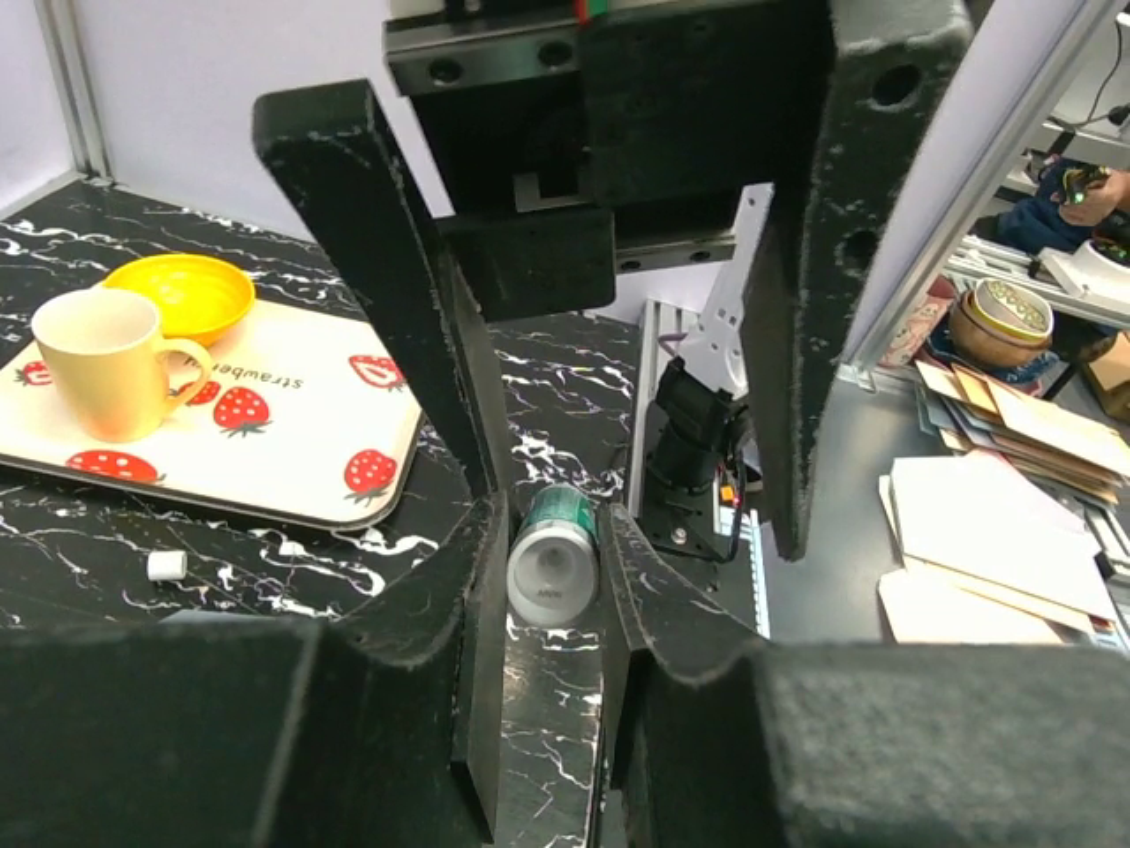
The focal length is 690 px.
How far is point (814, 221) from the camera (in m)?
0.129
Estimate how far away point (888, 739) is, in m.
0.031
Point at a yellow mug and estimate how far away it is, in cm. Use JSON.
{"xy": [119, 322], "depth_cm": 53.8}
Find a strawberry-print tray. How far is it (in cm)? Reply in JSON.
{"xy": [301, 431], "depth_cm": 61.0}
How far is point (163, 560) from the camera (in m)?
0.479
